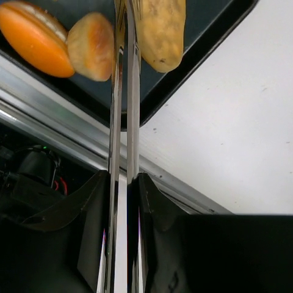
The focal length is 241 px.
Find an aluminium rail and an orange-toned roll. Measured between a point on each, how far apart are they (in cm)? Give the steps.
Aluminium rail: at (46, 122), depth ≈ 32.6 cm
Orange-toned roll: at (34, 40), depth ≈ 21.4 cm
Difference in the image plane ≈ 6.8 cm
Depth difference = 32.6 - 21.4 = 11.2 cm
Straight-line distance = √(difference in the image plane² + depth difference²) = √(6.8² + 11.2²) = 13.1 cm
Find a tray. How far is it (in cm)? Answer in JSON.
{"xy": [196, 64], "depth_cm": 27.7}
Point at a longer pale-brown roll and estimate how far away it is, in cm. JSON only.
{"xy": [161, 30], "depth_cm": 19.9}
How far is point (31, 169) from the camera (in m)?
0.27
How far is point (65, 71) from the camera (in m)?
0.24
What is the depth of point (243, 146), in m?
0.39
